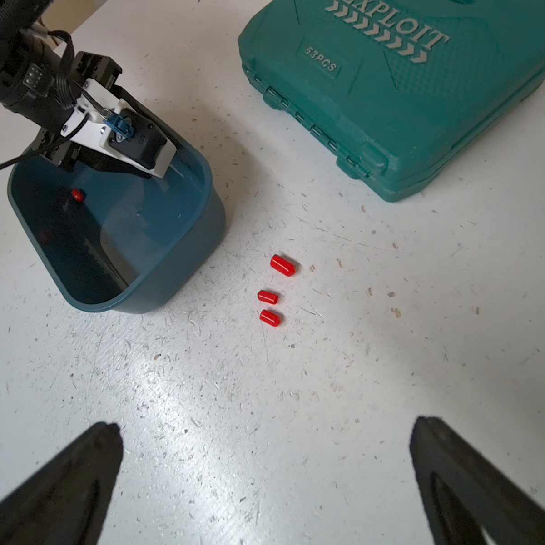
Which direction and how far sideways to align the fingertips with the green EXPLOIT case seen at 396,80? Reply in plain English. My estimate is 110 millimeters to the right.
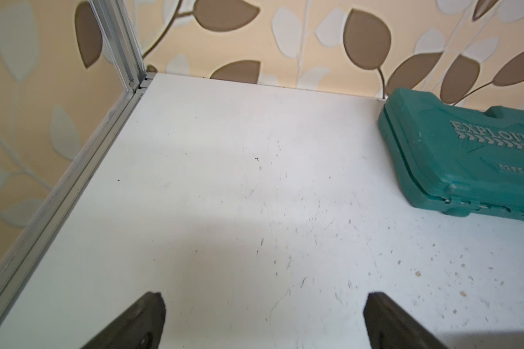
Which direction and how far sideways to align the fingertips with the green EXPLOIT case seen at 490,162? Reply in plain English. My estimate is 271 millimeters to the right.
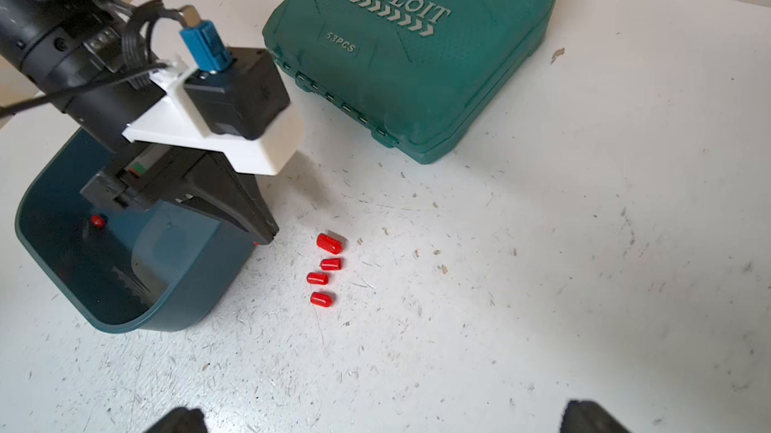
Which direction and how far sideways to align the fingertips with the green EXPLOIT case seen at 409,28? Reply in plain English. My estimate is 28 millimeters to the right.
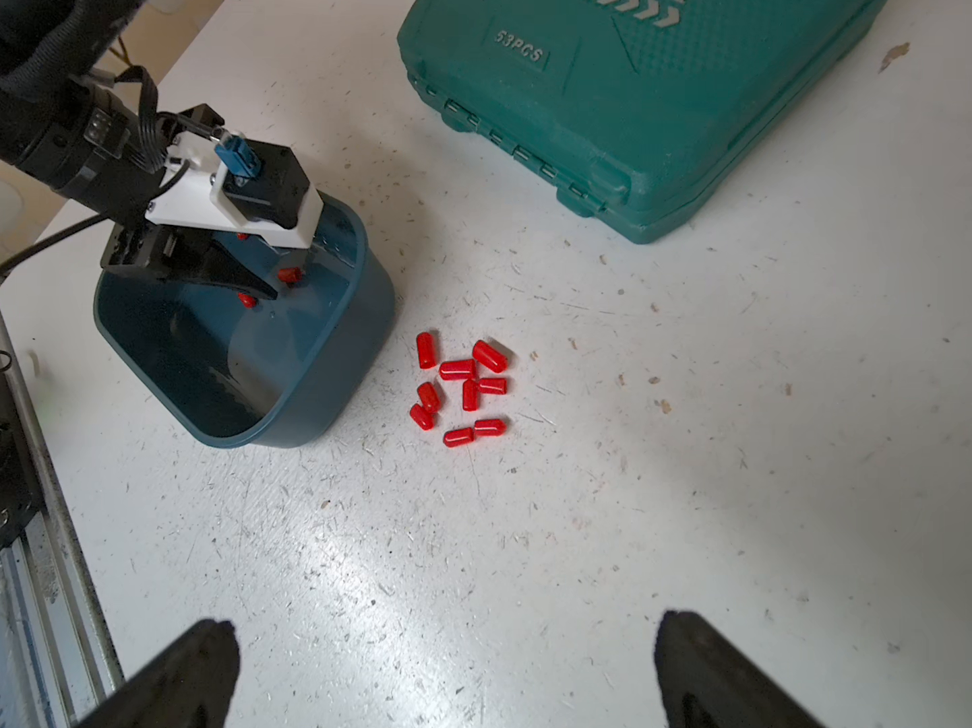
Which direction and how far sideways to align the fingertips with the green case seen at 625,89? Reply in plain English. My estimate is 99 millimeters to the right.
